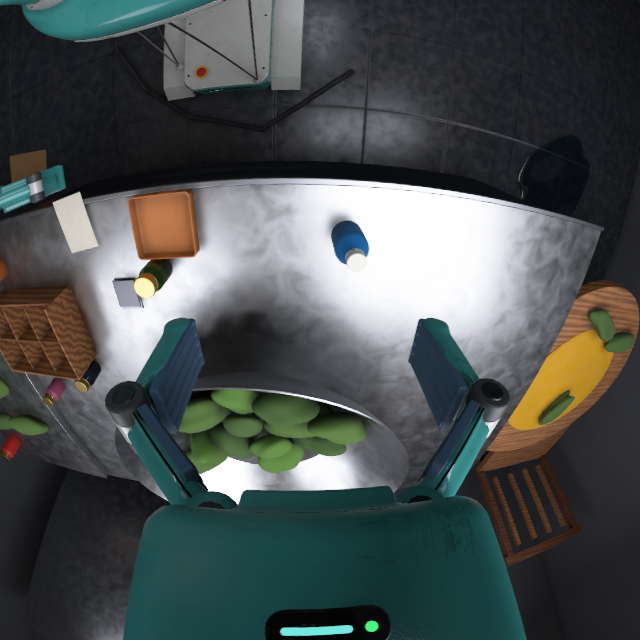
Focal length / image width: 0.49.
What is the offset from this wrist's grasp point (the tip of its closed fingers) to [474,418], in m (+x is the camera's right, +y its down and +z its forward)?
(0.053, 0.022, -0.051)

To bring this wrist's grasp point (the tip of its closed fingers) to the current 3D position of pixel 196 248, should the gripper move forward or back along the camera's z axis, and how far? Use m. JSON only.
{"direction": "forward", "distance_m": 0.413}

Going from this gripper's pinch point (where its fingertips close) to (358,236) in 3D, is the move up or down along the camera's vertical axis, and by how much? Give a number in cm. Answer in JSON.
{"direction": "up", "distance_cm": 14.5}

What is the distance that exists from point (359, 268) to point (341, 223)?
0.122 metres

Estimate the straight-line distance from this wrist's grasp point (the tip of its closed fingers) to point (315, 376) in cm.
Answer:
66.6

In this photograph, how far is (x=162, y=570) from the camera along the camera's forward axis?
0.117 ft

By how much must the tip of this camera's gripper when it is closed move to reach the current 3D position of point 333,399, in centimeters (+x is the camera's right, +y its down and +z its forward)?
(3.1, 14.1, 43.8)

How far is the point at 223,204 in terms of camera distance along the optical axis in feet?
1.728

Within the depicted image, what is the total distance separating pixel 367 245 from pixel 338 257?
53 mm

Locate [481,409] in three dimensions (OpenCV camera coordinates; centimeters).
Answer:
(5.2, 2.9, 8.8)

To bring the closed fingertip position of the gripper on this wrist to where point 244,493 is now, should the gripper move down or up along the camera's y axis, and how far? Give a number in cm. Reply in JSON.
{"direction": "down", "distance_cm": 2.7}

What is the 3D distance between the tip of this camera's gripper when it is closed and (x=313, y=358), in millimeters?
621

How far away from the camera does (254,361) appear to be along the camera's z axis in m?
0.749

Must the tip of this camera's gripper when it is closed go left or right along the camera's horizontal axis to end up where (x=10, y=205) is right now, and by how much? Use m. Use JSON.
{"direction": "left", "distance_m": 0.267}

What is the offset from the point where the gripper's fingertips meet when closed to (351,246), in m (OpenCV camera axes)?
(0.056, -0.126, 0.350)

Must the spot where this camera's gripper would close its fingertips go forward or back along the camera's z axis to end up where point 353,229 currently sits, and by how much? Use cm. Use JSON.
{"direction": "forward", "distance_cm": 37.6}

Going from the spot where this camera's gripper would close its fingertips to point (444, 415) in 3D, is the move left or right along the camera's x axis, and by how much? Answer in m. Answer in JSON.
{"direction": "right", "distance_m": 0.051}

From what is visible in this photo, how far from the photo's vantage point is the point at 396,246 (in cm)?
59.3

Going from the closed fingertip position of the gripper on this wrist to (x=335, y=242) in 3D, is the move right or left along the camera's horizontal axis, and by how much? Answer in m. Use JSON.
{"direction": "right", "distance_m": 0.032}

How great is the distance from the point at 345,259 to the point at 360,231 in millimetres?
72
